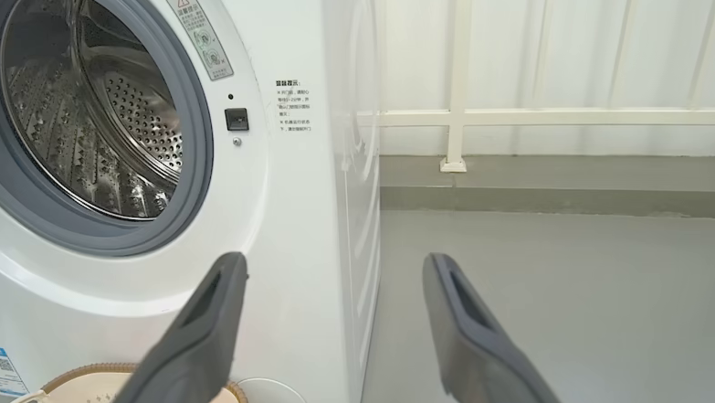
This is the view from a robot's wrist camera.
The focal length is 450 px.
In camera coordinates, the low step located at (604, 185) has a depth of 1172 millimetres.
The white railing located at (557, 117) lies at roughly 1175 millimetres from the camera.
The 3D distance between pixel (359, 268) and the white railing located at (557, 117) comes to 829 millimetres.
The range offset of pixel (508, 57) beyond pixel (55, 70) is 525 millimetres.
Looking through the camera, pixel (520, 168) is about 1286 millimetres away.
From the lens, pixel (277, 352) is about 526 millimetres away.
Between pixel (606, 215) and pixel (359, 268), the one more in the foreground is pixel (359, 268).
